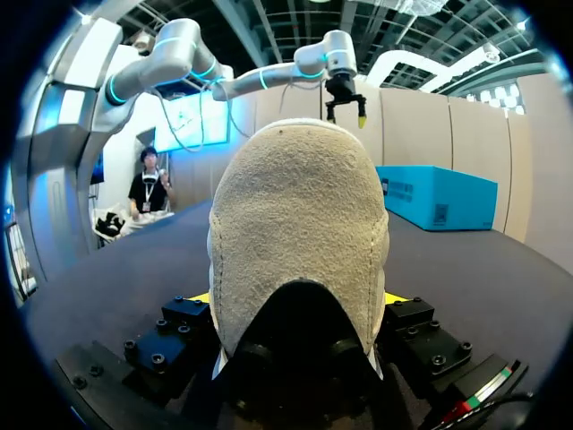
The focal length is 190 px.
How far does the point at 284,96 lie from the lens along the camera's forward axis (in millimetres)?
1555

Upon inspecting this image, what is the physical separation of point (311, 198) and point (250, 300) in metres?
0.040

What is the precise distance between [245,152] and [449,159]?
7.209ft

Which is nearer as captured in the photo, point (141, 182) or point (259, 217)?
point (259, 217)

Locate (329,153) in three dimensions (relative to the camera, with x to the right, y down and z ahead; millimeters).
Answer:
(10, -23, 61)

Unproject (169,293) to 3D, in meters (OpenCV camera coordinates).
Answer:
(-0.127, 0.072, 0.143)

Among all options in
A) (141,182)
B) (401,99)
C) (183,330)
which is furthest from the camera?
(401,99)

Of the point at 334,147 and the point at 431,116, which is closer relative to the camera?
the point at 334,147

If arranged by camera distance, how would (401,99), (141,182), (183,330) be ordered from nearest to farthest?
(183,330)
(141,182)
(401,99)

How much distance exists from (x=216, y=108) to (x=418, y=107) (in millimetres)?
2153

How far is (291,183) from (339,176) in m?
0.017

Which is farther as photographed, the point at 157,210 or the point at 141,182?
the point at 157,210

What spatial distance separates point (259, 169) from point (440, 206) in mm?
418

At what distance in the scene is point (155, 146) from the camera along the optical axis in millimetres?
1787

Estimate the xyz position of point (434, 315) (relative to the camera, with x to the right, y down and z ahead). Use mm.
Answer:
(118, 83, 117)

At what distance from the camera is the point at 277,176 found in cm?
6.1

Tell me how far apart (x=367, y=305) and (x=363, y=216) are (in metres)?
0.032

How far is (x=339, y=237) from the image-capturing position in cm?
6.1

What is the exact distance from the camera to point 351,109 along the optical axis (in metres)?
1.509

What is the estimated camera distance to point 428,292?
151 millimetres

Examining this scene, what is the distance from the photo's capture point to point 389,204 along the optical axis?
535mm

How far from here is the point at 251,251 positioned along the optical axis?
0.060 meters

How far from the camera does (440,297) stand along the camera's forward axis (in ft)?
0.454
